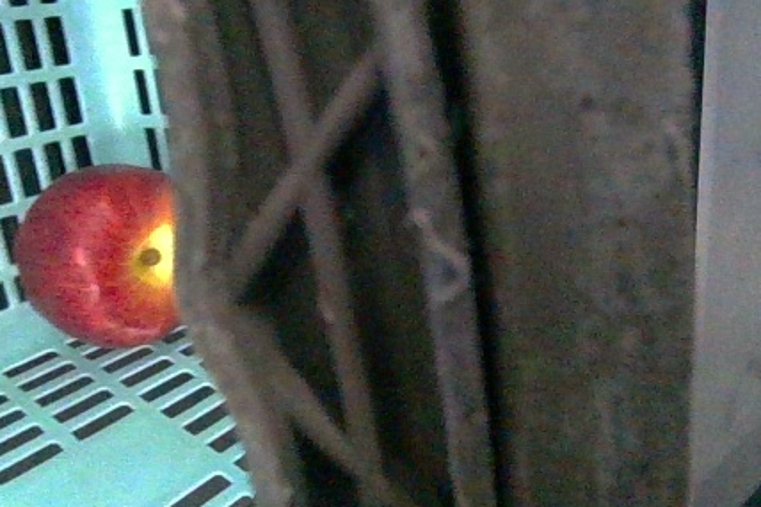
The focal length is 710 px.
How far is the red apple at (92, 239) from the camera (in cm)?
27.0
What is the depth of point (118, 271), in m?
0.270
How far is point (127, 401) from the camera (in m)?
0.266
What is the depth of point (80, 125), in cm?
30.8
